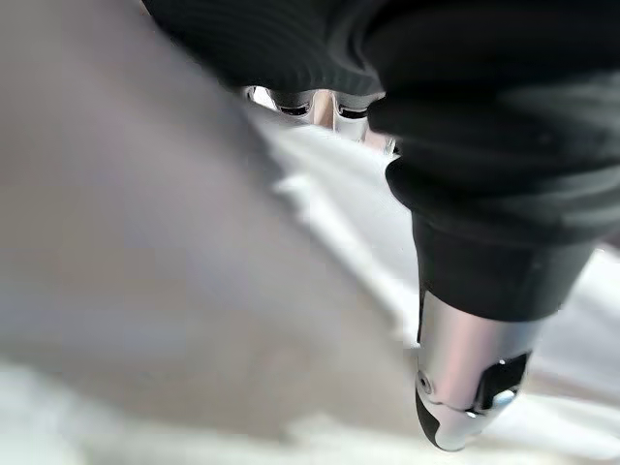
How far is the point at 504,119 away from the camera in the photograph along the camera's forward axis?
0.062m

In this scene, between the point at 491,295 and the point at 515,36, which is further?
the point at 491,295

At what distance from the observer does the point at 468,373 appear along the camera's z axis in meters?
0.094

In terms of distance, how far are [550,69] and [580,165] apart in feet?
0.068

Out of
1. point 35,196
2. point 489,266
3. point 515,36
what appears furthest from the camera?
point 35,196

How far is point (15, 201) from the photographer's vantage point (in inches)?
6.04

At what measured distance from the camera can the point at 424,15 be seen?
6.3 centimetres

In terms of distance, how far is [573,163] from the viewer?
2.48 inches

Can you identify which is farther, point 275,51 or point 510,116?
point 275,51

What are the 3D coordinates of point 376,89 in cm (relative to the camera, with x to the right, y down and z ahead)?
(2.6, -7.4, 13.9)

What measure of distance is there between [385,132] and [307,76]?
64mm

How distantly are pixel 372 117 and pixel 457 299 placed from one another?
55mm

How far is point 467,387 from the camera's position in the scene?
97 millimetres

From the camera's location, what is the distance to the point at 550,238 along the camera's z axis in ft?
0.221

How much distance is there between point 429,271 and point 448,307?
0.012 meters

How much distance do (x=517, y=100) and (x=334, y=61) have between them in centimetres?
4.8

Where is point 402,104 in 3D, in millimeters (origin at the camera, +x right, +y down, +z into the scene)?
(19, -35, 72)

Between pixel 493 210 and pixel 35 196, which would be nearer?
pixel 493 210

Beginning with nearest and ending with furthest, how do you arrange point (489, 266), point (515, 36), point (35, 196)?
point (515, 36), point (489, 266), point (35, 196)

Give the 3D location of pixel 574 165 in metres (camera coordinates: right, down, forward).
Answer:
(0.053, -0.018, 0.064)

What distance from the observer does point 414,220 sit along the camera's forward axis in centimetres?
8.6

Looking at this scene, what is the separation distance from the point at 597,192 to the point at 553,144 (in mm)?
16

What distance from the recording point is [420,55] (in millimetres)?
66
